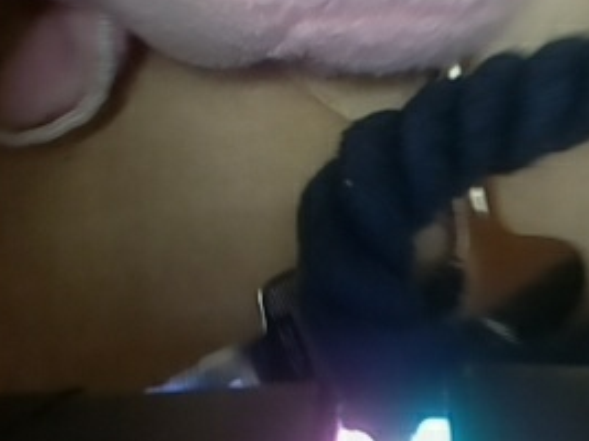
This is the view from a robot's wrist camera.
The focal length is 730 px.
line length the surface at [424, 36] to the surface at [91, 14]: 5cm
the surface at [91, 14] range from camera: 11cm
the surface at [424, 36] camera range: 10cm
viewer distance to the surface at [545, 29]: 12cm
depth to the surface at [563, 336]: 13cm
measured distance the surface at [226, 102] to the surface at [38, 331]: 6cm
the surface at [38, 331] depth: 14cm
